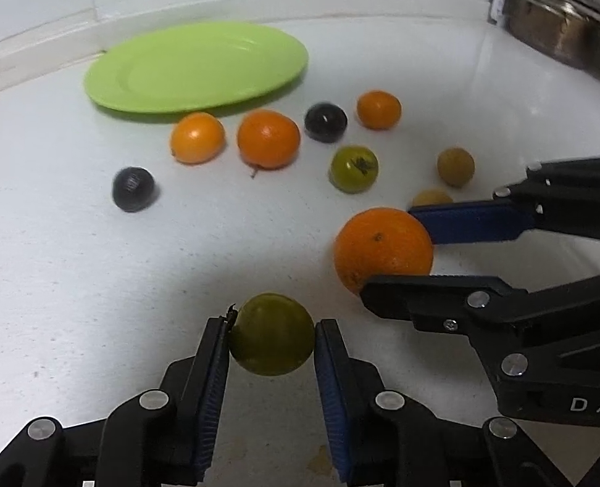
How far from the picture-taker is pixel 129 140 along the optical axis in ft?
0.845

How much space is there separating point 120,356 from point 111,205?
103 mm

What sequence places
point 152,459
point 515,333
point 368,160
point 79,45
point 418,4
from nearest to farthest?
point 152,459, point 515,333, point 368,160, point 79,45, point 418,4

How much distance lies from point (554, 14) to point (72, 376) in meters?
0.777

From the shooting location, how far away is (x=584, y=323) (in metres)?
0.080

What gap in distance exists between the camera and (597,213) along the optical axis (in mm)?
111

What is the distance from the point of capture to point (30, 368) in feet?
0.460

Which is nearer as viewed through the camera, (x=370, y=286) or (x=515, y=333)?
(x=515, y=333)

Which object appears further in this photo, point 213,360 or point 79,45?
point 79,45

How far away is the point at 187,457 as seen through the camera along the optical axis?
6.3cm

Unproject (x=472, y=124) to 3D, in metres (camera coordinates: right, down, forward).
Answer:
(0.157, -0.105, 0.304)

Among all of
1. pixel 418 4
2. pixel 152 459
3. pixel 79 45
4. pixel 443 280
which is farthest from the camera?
pixel 418 4

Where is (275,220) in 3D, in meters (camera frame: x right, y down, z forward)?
(-0.014, -0.013, 0.212)

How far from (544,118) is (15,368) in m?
0.495

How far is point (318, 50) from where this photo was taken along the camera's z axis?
387 mm

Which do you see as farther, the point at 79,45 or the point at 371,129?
the point at 79,45

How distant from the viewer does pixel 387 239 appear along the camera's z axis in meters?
0.143

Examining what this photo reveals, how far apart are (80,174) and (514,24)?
751 millimetres

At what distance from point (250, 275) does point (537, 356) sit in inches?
5.45

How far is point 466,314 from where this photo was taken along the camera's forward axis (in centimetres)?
10.2

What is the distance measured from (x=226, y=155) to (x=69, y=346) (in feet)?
0.519

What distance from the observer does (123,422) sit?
65mm

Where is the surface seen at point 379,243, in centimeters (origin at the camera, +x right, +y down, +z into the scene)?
(3.1, 0.0, 14.3)
